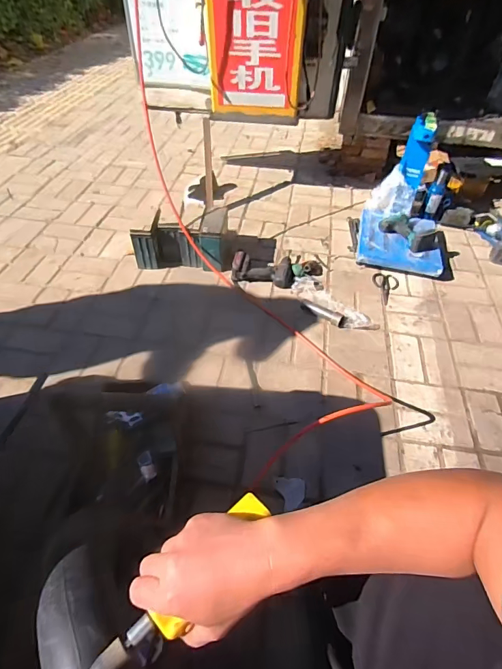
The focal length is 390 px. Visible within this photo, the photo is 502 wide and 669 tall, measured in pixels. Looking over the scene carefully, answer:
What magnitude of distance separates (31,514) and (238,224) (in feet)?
4.110

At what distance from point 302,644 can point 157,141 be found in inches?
90.46

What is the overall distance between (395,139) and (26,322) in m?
1.772

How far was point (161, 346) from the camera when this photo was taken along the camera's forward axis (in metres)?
1.187

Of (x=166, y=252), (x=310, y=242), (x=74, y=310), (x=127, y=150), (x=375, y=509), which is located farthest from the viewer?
(x=127, y=150)

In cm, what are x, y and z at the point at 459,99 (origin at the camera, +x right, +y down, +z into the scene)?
(100.3, -113.1, 185.7)

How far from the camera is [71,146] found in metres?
2.142

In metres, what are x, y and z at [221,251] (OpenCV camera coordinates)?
(-0.107, -0.301, 1.391)

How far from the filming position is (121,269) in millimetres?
1427

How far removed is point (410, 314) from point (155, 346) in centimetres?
86.2

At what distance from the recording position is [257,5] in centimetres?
131.2

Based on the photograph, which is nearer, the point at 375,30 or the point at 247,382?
the point at 247,382

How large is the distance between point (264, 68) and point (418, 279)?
0.984 m

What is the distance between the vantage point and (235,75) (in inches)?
58.39

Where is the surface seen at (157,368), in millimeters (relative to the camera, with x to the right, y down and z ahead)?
(-274, 101, 1128)

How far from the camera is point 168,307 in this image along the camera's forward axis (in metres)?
1.288

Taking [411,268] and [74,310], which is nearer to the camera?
[74,310]

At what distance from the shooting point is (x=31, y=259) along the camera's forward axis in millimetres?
1461

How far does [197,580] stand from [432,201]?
172.7 cm

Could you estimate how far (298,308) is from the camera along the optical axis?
131.4 centimetres

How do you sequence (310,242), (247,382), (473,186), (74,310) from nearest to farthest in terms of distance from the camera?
(247,382), (74,310), (310,242), (473,186)

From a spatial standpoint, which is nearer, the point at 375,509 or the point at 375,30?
the point at 375,509

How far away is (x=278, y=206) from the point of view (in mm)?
1791
